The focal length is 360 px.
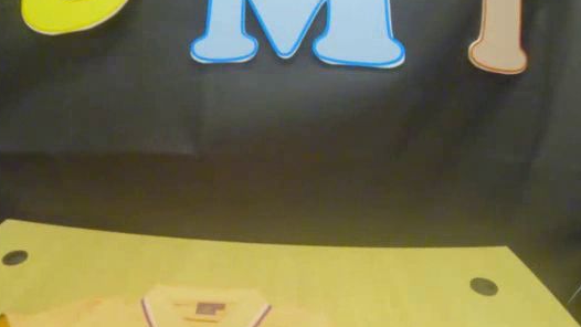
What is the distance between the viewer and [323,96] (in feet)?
1.826

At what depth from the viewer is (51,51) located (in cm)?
52.1

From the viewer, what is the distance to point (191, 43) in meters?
0.532

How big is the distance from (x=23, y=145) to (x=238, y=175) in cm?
45.4

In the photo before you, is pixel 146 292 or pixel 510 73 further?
pixel 510 73

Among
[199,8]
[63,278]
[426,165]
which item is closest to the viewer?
[63,278]

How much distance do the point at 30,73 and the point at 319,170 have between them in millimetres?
596

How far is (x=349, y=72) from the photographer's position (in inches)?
21.50

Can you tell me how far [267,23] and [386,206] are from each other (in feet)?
1.326

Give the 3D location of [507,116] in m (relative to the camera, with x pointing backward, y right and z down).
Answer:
(-0.560, 0.401, -0.108)

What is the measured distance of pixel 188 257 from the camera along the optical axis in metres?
0.543

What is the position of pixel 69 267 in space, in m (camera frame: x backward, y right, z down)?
(-0.468, -0.360, 0.185)

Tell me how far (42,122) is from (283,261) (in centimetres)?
54.3

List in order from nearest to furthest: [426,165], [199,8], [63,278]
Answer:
[63,278], [199,8], [426,165]

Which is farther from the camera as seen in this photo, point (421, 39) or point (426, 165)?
point (426, 165)

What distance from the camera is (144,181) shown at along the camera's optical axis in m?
0.589

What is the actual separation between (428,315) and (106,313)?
0.441 meters

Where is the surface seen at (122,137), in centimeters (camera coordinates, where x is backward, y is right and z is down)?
(-56.9, -29.4, -5.7)

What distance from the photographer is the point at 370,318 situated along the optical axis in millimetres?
423

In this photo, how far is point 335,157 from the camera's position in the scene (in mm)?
583

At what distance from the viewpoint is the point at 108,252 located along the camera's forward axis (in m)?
0.531

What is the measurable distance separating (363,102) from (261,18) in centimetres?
22.5

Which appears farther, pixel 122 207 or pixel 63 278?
pixel 122 207
